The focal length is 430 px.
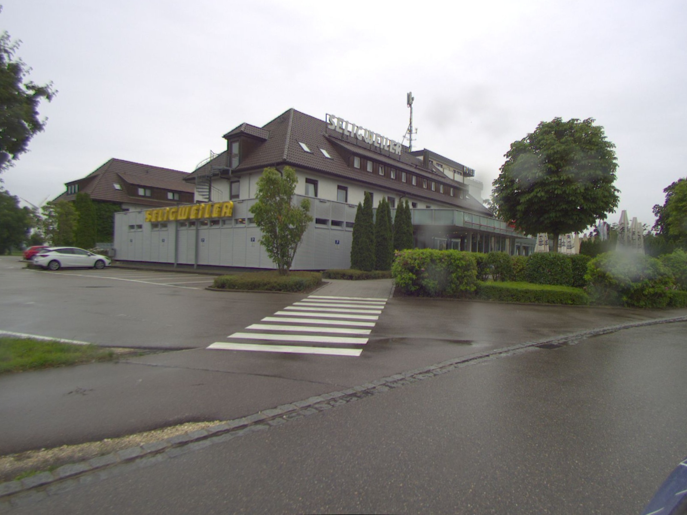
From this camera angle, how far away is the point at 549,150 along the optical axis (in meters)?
17.5

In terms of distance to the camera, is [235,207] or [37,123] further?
[235,207]

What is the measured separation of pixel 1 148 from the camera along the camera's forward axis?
6.56m

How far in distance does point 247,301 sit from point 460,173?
242 feet

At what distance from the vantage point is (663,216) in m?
33.6

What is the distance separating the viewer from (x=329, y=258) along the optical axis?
22434 mm

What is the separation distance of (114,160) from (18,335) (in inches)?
2134

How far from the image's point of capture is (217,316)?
9.10 m

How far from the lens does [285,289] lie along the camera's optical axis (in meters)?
13.9

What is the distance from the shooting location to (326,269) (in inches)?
775

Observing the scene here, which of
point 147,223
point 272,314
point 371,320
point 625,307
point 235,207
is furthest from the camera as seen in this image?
point 147,223

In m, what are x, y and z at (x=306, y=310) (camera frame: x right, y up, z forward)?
(-0.87, -1.21, 10.11)

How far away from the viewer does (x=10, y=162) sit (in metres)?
7.04

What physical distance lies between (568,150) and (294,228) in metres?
11.6

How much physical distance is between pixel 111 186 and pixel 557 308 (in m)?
50.3

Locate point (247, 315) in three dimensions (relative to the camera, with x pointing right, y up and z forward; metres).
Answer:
(-2.08, -1.20, 9.27)

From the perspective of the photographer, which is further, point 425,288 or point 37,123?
point 425,288

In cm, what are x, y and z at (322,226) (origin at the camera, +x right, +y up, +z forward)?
(-107, 153, 2203)

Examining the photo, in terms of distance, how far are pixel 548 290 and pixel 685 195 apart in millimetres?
18179

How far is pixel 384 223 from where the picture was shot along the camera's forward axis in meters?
21.7

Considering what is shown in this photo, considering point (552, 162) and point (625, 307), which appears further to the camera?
point (552, 162)

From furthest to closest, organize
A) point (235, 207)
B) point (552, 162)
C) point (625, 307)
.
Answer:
point (235, 207) > point (552, 162) > point (625, 307)

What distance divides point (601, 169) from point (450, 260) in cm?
901
